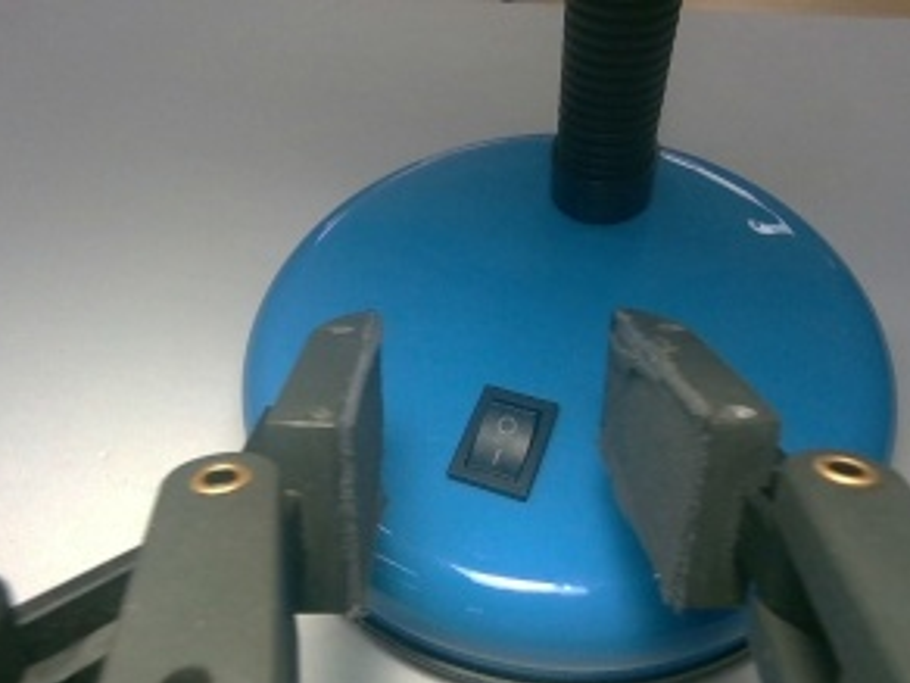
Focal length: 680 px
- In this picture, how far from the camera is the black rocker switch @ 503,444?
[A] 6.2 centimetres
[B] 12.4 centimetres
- B
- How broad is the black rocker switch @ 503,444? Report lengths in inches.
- 0.5 inches
